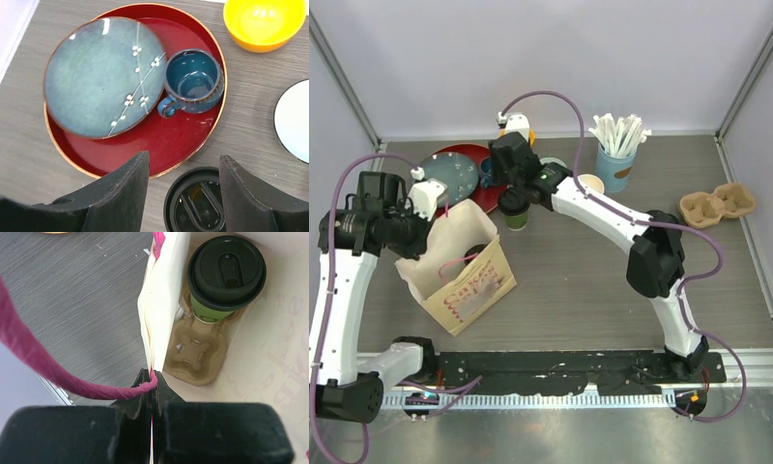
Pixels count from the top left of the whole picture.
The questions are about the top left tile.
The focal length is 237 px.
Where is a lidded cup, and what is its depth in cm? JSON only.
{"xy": [197, 211], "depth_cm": 22.3}
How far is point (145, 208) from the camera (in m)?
0.350
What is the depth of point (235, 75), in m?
0.376
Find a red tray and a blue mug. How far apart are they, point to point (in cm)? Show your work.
Red tray: pixel (174, 139), depth ≈ 36.3 cm
Blue mug: pixel (192, 82), depth ≈ 37.2 cm
Offset in the image plane ≈ 9.4 cm
Depth offset = 37.2 - 36.3 = 0.9 cm
Total distance = √(offset in the image plane² + depth offset²) = √(9.4² + 0.9²) = 9.4 cm
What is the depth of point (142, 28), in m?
0.390
